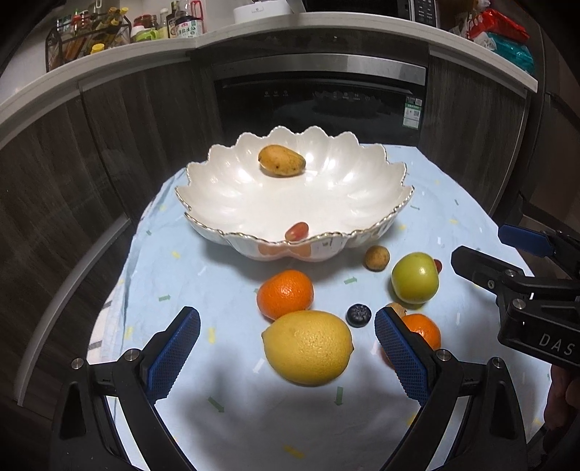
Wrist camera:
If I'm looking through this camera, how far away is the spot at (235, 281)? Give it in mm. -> around 217 mm
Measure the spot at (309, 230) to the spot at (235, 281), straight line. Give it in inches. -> around 4 in
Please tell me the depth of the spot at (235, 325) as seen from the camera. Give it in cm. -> around 18 cm
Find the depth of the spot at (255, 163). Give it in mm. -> around 342 mm
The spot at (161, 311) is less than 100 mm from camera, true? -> nope
